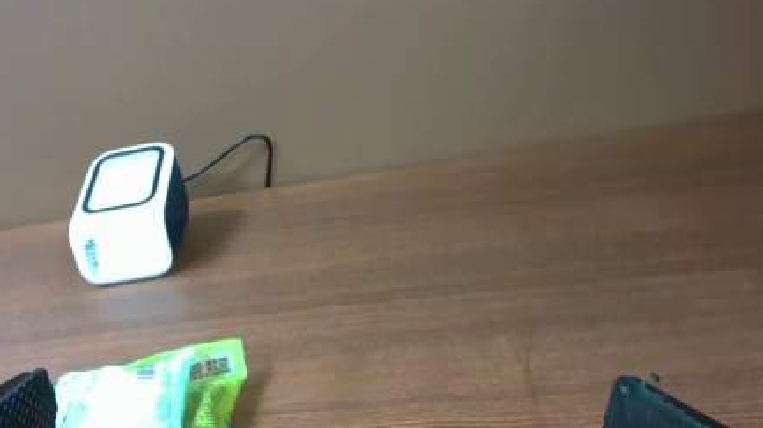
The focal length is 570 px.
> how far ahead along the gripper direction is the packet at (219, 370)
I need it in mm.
Approx. 198 mm
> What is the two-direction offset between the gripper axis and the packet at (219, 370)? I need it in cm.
Left by 6.8 cm, then down by 17.2 cm
